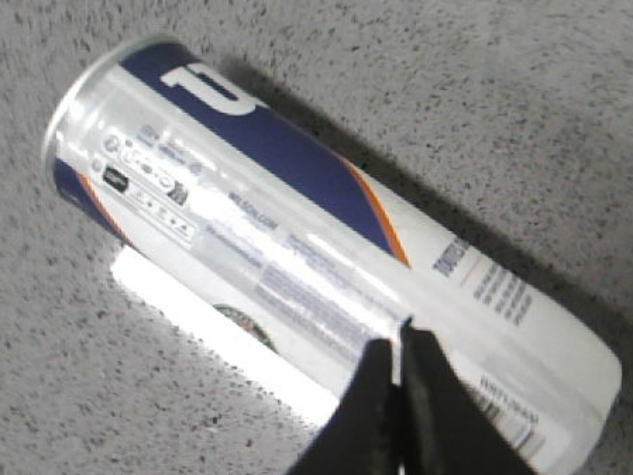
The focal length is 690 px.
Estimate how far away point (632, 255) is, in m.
0.29
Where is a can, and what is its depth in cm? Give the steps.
Pixel: (267, 221)
Edges: (71, 89), (591, 449)
Size in pixels = √((591 - 71)² + (449 - 89)²) = 632 px
Physical size ≈ 20.7 cm
Depth = focal length × physical size / size in pixels = 690 × 20.7 / 632 = 22.6 cm
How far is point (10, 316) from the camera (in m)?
0.31
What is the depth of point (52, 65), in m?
0.32
